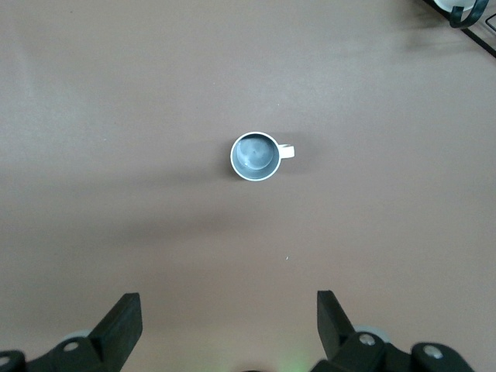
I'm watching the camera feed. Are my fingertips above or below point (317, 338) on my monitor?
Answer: Above
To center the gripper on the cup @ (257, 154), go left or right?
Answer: Right
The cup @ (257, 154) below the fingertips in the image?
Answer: No
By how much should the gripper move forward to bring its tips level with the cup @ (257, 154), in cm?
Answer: Roughly 43.0 cm
